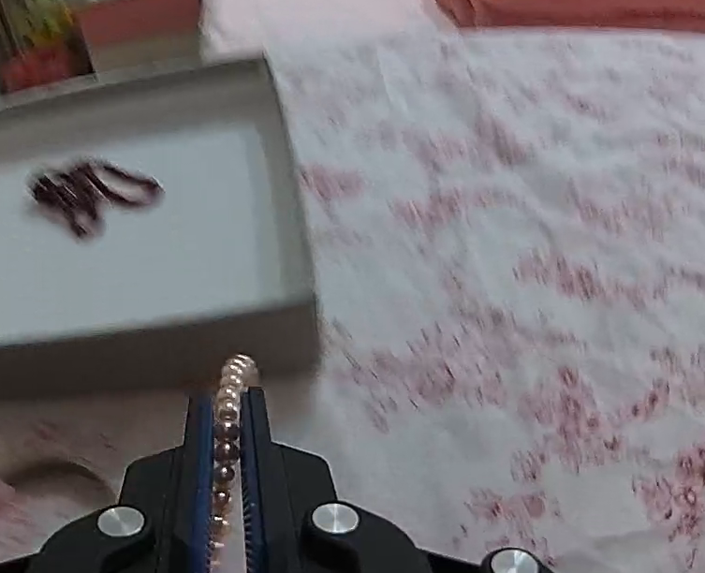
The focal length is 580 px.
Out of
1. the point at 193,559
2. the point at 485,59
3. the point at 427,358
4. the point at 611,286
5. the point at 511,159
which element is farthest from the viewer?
the point at 485,59

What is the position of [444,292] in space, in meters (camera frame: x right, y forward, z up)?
(0.036, 0.221, -0.002)

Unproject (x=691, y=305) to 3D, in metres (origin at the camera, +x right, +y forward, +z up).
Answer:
(0.143, 0.210, -0.009)

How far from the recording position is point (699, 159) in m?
0.29

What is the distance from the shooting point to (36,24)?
1.74 m

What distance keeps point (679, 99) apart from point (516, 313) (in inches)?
9.76

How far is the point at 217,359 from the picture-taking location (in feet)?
0.60

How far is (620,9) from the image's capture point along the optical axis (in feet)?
3.40

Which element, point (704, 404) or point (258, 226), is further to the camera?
point (258, 226)

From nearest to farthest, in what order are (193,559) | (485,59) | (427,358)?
(193,559), (427,358), (485,59)

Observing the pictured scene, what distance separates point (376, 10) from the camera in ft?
4.28

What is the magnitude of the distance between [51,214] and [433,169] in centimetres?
19.5

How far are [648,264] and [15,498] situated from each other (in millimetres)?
260

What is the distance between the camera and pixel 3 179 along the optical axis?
11.53 inches

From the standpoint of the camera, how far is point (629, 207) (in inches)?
10.08

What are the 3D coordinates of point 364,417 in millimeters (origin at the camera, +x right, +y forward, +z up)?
(5, 184, -42)

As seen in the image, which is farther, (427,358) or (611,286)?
(611,286)

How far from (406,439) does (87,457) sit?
104 millimetres

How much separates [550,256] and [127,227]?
0.19 metres

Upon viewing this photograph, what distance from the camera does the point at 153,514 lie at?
0.254 feet

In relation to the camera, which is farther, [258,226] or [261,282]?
[258,226]

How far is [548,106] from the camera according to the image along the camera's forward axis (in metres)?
0.33

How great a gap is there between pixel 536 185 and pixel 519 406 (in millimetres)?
126
